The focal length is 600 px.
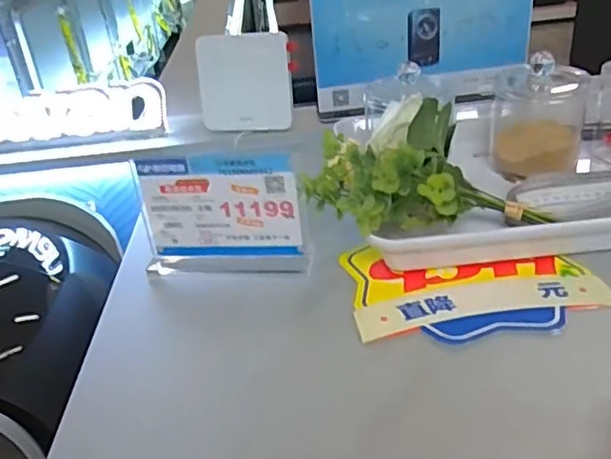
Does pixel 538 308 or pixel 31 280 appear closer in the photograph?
pixel 538 308

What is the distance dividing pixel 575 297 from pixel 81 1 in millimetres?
1186

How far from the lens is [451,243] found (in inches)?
19.97

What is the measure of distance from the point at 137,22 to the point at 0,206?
1157 mm

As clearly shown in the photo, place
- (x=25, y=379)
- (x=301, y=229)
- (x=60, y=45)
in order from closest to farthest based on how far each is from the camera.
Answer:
1. (x=301, y=229)
2. (x=25, y=379)
3. (x=60, y=45)

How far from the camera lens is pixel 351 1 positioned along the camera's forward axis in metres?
0.79

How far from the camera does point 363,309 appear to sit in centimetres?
48.1

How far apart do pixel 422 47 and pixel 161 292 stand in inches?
20.06

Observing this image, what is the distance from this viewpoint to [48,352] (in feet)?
2.22

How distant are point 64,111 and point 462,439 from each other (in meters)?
0.68

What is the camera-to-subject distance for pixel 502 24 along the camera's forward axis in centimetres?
81.0

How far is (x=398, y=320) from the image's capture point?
1.523 feet

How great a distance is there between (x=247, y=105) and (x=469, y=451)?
0.57 meters

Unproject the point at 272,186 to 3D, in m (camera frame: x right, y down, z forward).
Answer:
(-0.028, -0.037, 0.506)

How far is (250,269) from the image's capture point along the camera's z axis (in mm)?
545

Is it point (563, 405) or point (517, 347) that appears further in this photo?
point (517, 347)

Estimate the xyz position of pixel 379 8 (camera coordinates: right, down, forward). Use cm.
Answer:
(9.8, -29.3, 79.5)

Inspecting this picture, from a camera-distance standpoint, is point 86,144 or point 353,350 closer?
point 353,350

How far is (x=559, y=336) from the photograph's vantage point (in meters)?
0.43

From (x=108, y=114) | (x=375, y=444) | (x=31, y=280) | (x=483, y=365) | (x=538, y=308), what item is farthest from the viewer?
(x=108, y=114)

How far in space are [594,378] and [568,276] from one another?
0.402ft

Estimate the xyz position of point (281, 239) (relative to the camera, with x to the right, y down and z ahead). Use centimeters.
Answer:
(-2.2, 0.9, 53.4)

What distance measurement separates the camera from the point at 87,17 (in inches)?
51.89
